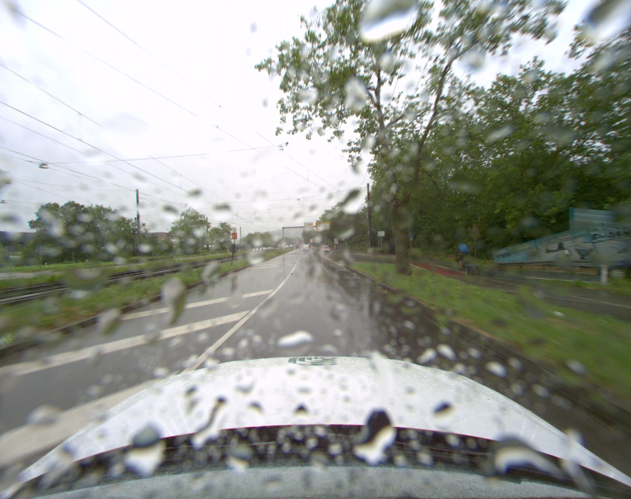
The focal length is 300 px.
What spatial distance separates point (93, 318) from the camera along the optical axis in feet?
19.5

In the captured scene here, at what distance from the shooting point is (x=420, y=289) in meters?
8.42

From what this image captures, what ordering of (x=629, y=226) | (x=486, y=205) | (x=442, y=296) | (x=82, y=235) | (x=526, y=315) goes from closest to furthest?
(x=526, y=315) < (x=442, y=296) < (x=629, y=226) < (x=486, y=205) < (x=82, y=235)

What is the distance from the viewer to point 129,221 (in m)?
62.7

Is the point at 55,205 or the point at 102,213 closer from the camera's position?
the point at 55,205

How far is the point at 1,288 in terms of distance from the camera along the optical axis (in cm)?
1190

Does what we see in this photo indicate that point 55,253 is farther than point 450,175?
Yes

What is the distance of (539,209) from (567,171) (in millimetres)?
5156

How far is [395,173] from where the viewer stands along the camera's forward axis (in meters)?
12.0

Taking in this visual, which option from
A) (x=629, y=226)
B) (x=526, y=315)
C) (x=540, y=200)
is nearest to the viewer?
(x=526, y=315)

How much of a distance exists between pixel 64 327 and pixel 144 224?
71532 mm

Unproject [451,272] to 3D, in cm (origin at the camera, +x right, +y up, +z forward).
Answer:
(785, -130, 1732)

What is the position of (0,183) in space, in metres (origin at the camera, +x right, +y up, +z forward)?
(-22.27, 4.60, 20.28)

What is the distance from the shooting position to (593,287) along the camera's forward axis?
11.0m

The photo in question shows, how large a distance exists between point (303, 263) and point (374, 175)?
61.6 m

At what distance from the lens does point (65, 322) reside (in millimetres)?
5392

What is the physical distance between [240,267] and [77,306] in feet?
43.8

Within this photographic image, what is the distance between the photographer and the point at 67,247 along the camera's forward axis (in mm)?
52797

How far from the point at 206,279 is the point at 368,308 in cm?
823

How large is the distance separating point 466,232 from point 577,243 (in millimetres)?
10547

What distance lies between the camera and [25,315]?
520 cm

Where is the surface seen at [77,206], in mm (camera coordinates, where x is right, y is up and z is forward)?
(-43420, 7760, 52634)

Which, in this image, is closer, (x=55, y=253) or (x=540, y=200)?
(x=540, y=200)
